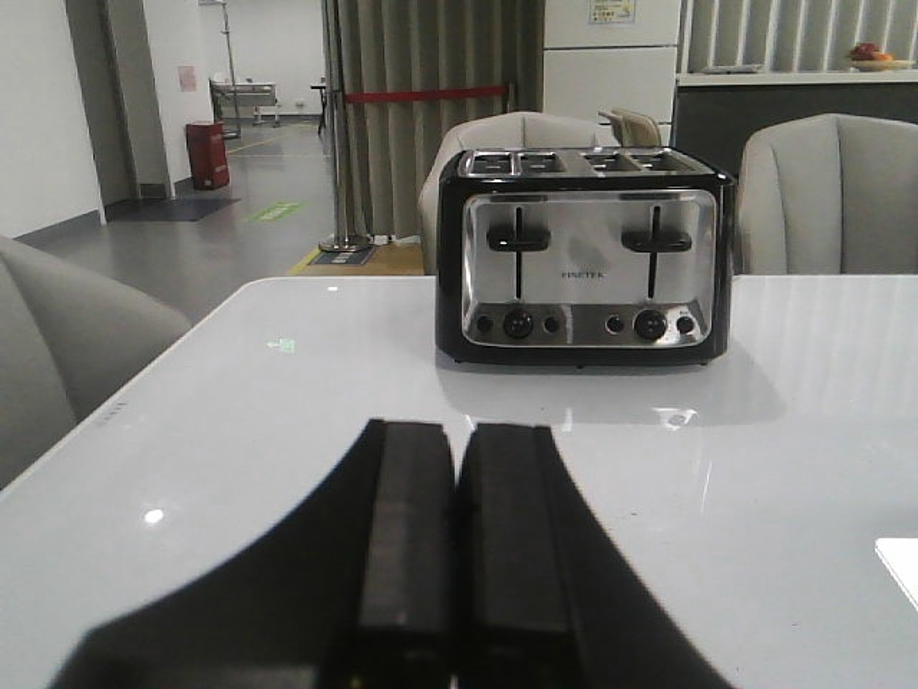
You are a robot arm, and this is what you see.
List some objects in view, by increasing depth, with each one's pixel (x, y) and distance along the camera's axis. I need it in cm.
silver black toaster: [568, 256], 61.1 cm
beige upholstered chair: [71, 336], 69.2 cm
beige upholstered chair: [834, 193], 134.3 cm
beige upholstered chair: [512, 129], 153.2 cm

